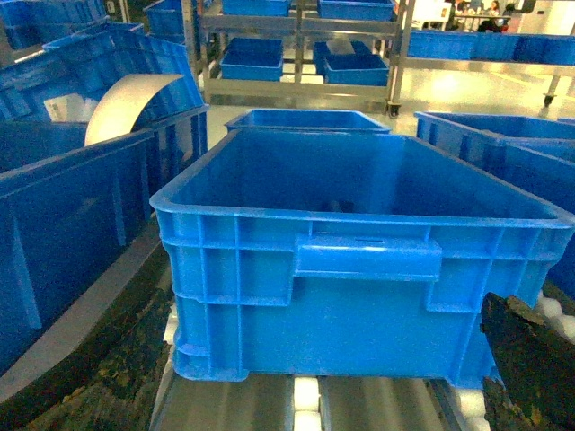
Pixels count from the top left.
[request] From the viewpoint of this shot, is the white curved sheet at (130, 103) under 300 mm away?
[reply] No.
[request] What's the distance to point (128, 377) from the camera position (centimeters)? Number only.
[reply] 7.8
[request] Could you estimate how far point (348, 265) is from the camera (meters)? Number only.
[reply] 0.255
